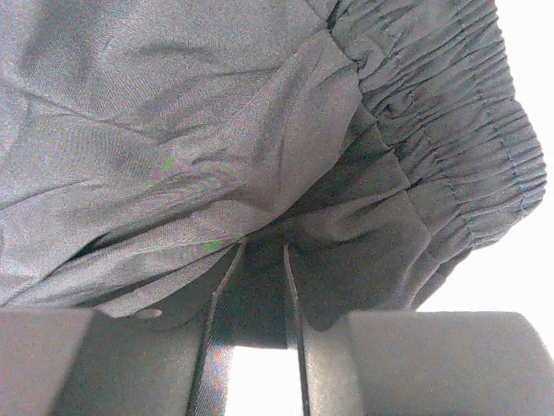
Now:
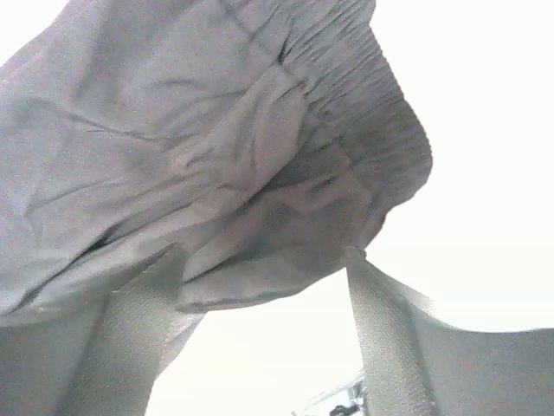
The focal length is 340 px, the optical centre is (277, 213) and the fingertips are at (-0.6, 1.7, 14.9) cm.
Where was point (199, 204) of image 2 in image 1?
[203, 219]
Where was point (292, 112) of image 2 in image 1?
[338, 103]
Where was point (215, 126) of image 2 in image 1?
[230, 116]
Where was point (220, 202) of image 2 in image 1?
[231, 219]
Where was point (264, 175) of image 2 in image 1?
[292, 189]
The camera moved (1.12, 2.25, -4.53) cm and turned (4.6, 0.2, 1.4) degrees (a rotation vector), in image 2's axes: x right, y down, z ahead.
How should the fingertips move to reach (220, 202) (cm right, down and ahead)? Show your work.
In image 1: (231, 219)
Lens distortion: small
Without the rotation = (231, 219) rotated by (-4.6, -0.2, -1.4) degrees = (230, 248)
Parallax in y = 248 - 202 = 46 px
Pixels from centre = 248 - 213 = 35 px
Depth = (focal length × move down - pixels from centre × move ahead) / parallax = (340 × 2.25 - 35 × (-4.53)) / 46 = (765 - (-158.55)) / 46 = 923.55 / 46 = 20.1 cm
Right of the camera = (x - centre x) × depth / focal length = (220 - 277) × 20.1 / 340 = -3.4 cm
Down from the camera = (y - centre y) × depth / focal length = (202 - 213) × 20.1 / 340 = -0.7 cm
From the fingertips = (right, down, depth) - fingertips = (-3.4, -0.7, 20.1) - (-0.6, 1.7, 14.9) = (-2.8, -2.4, 5.2) cm
Between the fingers? no
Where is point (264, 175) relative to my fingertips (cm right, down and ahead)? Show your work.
In image 1: (292, 189)
Lens distortion: small
Without the rotation = (292, 189) rotated by (-4.6, -0.2, -1.4) degrees = (291, 216)
Parallax in y = 216 - 175 = 41 px
Pixels from centre = 216 - 213 = 3 px
Depth = (focal length × move down - pixels from centre × move ahead) / parallax = (340 × 2.25 - 3 × (-4.53)) / 41 = (765 - (-13.59)) / 41 = 778.59 / 41 = 19.0 cm
Right of the camera = (x - centre x) × depth / focal length = (264 - 277) × 19.0 / 340 = -0.7 cm
Down from the camera = (y - centre y) × depth / focal length = (175 - 213) × 19.0 / 340 = -2.1 cm
From the fingertips = (right, down, depth) - fingertips = (-0.7, -2.1, 19.0) - (-0.6, 1.7, 14.9) = (-0.1, -3.8, 4.1) cm
Between the fingers? no
